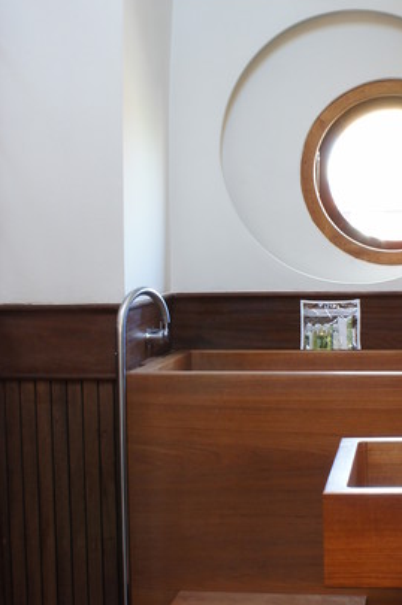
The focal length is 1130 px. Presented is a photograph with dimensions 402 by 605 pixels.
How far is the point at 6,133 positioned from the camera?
332cm

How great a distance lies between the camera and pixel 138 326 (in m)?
3.49

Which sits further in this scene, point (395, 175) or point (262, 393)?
point (395, 175)

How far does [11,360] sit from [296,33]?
5.14 feet

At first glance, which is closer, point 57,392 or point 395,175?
point 57,392

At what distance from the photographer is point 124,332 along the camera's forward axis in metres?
3.24

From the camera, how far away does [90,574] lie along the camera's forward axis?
3.34 m

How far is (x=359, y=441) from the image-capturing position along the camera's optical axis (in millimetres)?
2391

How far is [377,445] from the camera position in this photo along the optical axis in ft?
7.81

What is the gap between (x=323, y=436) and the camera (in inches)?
124

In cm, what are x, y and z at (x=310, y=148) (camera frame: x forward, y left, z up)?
(399, -39, 55)

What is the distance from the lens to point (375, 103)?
3.98 metres

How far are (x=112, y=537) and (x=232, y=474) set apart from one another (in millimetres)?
415

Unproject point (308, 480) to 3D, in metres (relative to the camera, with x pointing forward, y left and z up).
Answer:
(3.17, -0.30, -0.50)

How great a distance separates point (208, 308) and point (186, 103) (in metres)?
0.72

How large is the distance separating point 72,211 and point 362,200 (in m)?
1.21

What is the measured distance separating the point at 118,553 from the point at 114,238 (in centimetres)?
91

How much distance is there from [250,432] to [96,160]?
897mm

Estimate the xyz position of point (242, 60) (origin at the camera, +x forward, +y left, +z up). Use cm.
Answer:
(392, -15, 84)

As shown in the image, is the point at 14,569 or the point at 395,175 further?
the point at 395,175

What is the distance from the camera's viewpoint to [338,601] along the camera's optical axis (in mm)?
3088
